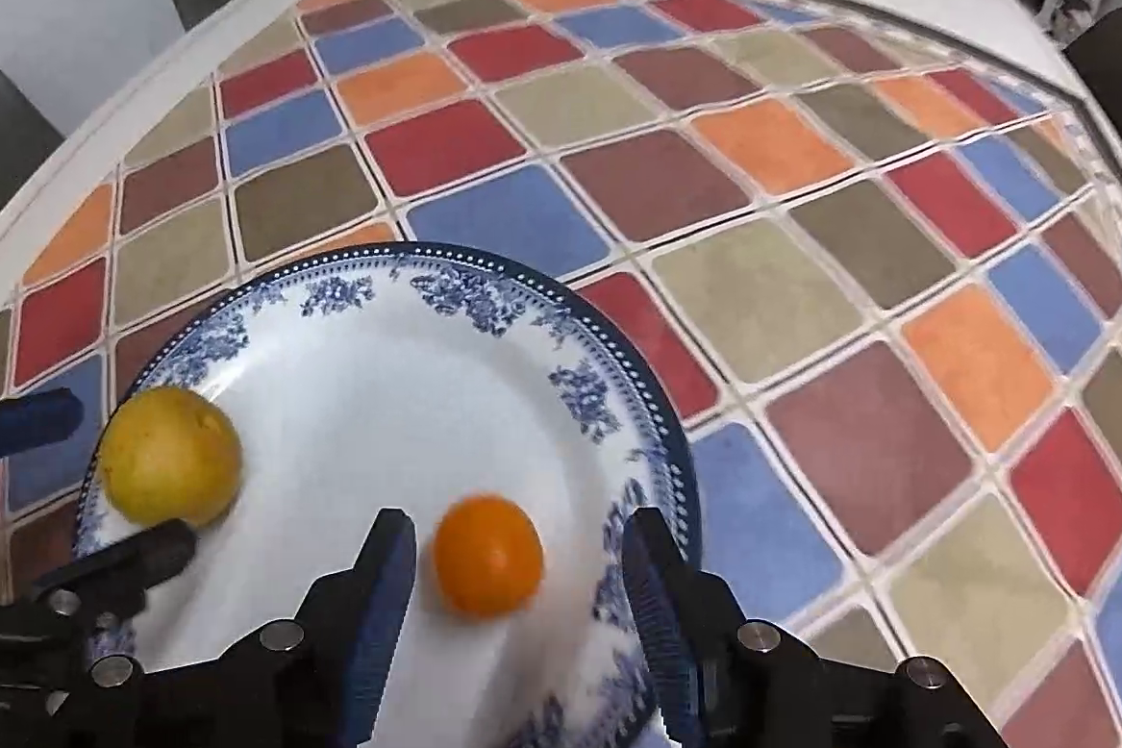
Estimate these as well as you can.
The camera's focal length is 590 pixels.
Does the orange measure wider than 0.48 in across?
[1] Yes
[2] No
[1]
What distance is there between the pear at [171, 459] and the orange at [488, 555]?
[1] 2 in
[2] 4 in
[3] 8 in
[2]
